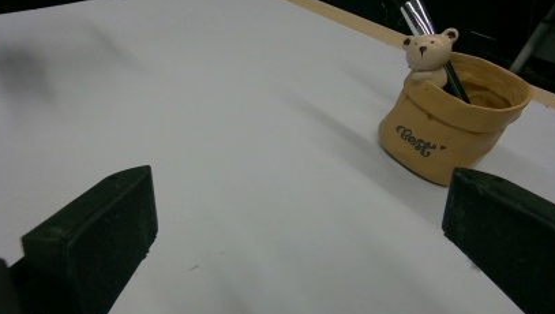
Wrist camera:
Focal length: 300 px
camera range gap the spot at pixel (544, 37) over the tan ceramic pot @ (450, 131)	104.3 cm
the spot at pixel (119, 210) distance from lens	6.8 cm
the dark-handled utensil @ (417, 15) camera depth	22.0 cm
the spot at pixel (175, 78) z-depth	33.9 cm
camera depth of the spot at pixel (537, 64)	135.8 cm
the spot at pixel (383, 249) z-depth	19.9 cm
